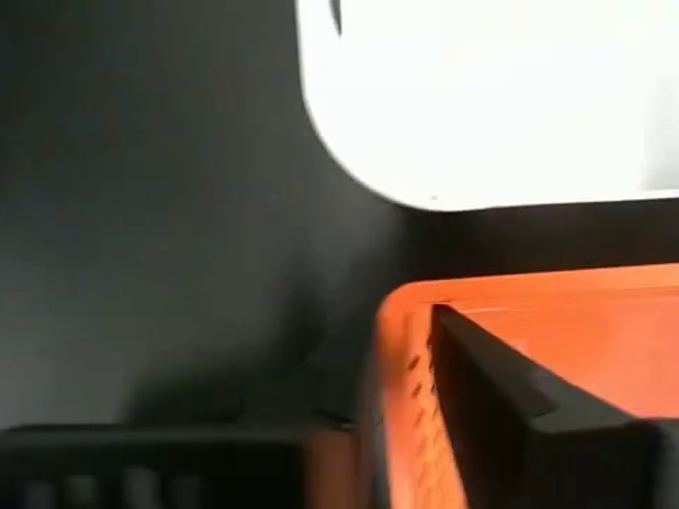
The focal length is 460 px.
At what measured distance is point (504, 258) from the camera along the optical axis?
153mm

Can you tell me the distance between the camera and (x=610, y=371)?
0.453ft

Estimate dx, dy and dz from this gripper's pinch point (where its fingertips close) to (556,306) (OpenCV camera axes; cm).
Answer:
(5.0, -0.2, 3.3)

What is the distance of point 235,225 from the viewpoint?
0.568ft

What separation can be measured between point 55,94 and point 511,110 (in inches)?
6.83

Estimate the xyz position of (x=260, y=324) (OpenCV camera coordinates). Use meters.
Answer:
(-0.028, 0.026, 0.172)

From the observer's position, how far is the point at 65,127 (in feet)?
0.61

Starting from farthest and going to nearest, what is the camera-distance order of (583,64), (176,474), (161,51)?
(161,51), (583,64), (176,474)

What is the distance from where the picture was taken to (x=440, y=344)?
9.1cm

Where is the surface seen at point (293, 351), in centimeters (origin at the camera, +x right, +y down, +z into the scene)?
(-1.6, 3.5, 16.9)

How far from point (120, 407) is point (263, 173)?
10.6 centimetres

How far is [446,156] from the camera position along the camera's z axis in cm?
15.7

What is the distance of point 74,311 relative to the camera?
186mm

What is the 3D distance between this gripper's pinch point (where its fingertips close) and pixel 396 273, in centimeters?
5.4

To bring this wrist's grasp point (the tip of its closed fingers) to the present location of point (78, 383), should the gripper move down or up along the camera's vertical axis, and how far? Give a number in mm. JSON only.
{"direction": "down", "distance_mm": 32}

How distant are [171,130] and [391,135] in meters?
0.08

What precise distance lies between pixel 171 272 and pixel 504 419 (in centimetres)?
14.5

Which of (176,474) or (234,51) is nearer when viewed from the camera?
(176,474)

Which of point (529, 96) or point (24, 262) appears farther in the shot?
point (24, 262)

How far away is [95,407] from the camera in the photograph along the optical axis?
0.607ft

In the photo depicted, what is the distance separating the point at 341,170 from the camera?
6.51 inches

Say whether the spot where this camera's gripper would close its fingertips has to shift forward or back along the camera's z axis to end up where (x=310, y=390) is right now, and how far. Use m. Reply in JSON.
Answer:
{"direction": "back", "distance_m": 0.039}

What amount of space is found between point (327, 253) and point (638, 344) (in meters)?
0.11

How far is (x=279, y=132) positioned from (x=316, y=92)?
19 mm

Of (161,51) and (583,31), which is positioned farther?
(161,51)

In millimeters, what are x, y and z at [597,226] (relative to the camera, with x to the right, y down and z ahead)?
(86, -9, 147)

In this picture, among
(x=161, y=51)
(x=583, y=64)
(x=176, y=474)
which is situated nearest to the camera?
(x=176, y=474)
